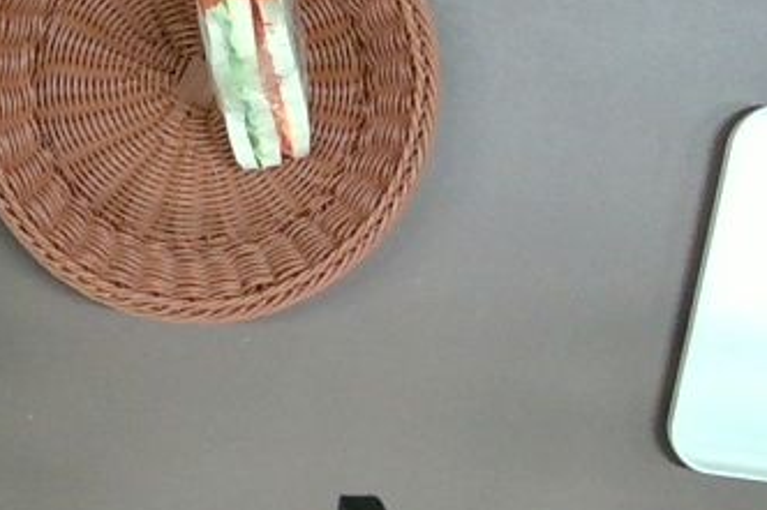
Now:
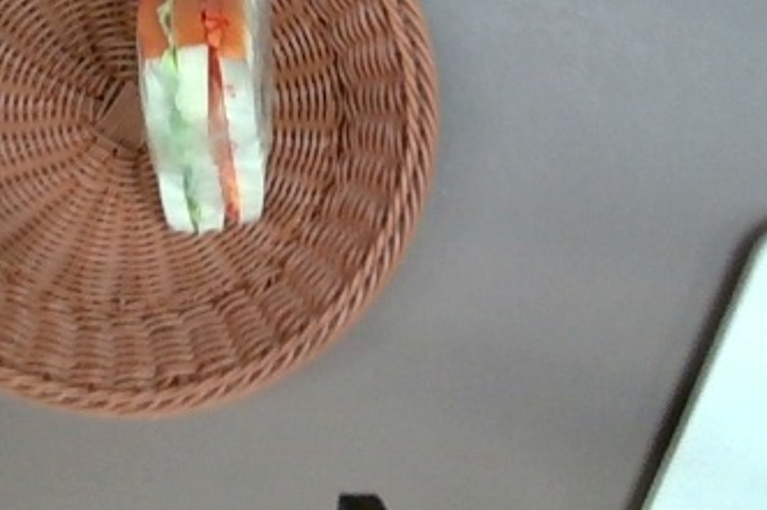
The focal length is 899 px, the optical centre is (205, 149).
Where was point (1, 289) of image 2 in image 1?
[111, 236]
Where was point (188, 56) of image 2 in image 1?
[235, 0]
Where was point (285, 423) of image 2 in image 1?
[355, 332]
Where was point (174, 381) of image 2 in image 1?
[257, 288]
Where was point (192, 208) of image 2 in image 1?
[254, 144]
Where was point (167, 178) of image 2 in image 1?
[232, 117]
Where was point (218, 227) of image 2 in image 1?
[277, 163]
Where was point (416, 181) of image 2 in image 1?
[428, 102]
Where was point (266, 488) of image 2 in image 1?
[347, 391]
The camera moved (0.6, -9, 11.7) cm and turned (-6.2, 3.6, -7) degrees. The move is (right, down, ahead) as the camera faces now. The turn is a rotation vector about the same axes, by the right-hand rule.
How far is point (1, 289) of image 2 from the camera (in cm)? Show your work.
Same point in image 1: (111, 236)
Lens distortion: small
Corrected for the turn = (111, 236) rotated by (6.2, -3.6, 7) degrees = (50, 123)
Shift in y = 123 - 289 = -166 px
Pixels from centre = 123 - 149 = -26 px
Depth = (focal length · move down - pixels from centre · move ahead) / shift = (899 · (-9) - (-26) · 11.7) / (-166) = (-8091 - (-304.2)) / (-166) = -7786.8 / (-166) = 46.9 cm
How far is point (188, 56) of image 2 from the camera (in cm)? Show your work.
Same point in image 1: (235, 0)
Lens distortion: small
Corrected for the turn = (235, 0) rotated by (6.2, -3.6, 7) degrees = (203, -100)
Shift in y = -100 - 56 = -156 px
Pixels from centre = -100 - 149 = -249 px
Depth = (focal length · move down - pixels from centre · move ahead) / shift = (899 · (-9) - (-249) · 11.7) / (-156) = (-8091 - (-2913.3)) / (-156) = -5177.7 / (-156) = 33.2 cm
